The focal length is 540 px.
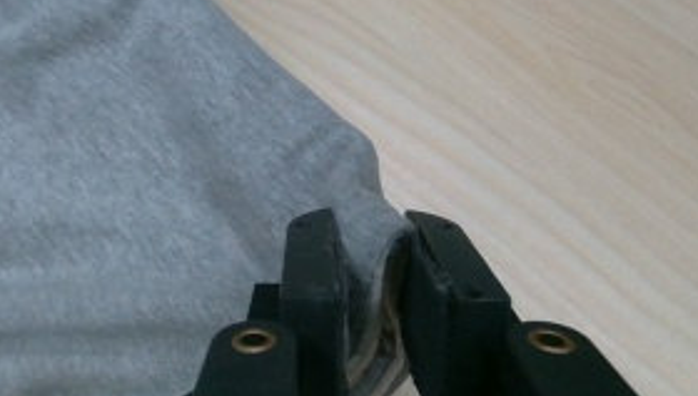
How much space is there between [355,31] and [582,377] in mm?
222

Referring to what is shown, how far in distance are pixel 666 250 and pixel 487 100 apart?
9.3 centimetres

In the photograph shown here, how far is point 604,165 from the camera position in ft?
0.758

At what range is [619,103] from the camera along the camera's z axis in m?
0.248

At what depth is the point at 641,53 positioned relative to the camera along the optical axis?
0.262 m

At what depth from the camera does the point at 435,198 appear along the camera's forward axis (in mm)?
219

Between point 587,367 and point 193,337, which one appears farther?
point 193,337

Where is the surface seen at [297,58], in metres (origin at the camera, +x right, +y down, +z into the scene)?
(-0.024, -0.064, 0.250)

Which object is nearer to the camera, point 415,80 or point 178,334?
point 178,334

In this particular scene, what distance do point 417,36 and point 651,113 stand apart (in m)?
0.109

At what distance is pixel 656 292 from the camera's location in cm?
20.5

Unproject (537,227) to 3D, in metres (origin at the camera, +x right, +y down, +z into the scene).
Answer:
(0.073, 0.012, 0.215)

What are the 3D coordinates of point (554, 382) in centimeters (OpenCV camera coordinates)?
(2.3, 2.1, 6.2)

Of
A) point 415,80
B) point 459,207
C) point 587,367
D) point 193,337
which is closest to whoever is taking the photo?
point 587,367

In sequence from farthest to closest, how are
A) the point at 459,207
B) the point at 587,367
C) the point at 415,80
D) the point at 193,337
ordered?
the point at 415,80 > the point at 459,207 > the point at 193,337 > the point at 587,367

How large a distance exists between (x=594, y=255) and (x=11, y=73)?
22.2 cm

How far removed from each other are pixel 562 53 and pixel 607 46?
2.3 centimetres

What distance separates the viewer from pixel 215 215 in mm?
155

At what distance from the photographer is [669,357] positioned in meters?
0.194

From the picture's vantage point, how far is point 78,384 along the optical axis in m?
0.132

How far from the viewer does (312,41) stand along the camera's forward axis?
25.5cm

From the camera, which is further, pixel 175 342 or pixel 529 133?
pixel 529 133

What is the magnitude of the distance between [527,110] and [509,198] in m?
0.046
